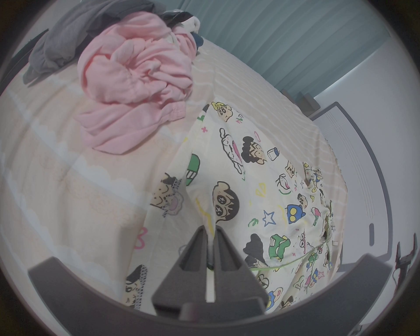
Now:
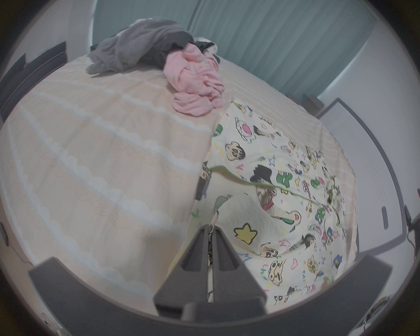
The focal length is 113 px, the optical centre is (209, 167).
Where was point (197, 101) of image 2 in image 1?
[119, 120]
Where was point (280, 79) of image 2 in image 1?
[277, 74]
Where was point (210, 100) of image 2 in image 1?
[160, 107]
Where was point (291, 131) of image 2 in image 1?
[289, 145]
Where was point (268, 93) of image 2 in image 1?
[263, 89]
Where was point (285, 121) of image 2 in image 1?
[283, 130]
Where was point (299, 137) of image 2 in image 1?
[297, 152]
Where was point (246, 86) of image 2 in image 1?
[237, 77]
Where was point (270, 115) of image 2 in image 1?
[266, 123]
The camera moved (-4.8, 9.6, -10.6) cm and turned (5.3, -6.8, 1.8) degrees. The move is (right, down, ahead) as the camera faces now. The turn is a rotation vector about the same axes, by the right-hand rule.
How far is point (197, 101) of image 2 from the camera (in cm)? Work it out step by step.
Same point in image 1: (119, 120)
Lens distortion: too large to triangulate
Depth by eye: about 19.5 cm
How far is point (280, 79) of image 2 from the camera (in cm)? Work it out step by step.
Same point in image 1: (277, 74)
Lens distortion: too large to triangulate
Depth by eye: about 99.9 cm
